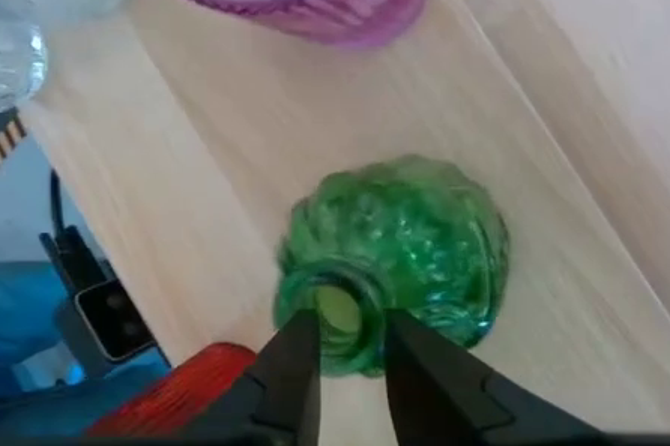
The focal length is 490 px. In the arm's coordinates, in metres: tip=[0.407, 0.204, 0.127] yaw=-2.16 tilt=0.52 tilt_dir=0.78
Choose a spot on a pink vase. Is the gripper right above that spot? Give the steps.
Pink vase: at (307, 3)
Spot straight below the gripper: (436, 251)
Error right in the picture ~ -0.023 m
Error up in the picture ~ 0.074 m
Picture right, in the arm's axes = (cos(yaw), sin(yaw)) = (cos(-2.16), sin(-2.16)) = (-0.556, -0.831)
Picture up, in the arm's axes = (-sin(yaw), cos(yaw)) = (0.831, -0.556)
Move = error right * picture right + error up * picture up = -0.023 * (-0.556, -0.831) + 0.074 * (0.831, -0.556) = (0.074, -0.022) m
Target = tip + move = (0.407, 0.204) + (0.074, -0.022) = (0.481, 0.182) m
Length of the move = sqrt(0.074**2 + (-0.022)**2) = 0.077 m
Lined up (within 0.02 m)? 0.077 >= 0.02, so no
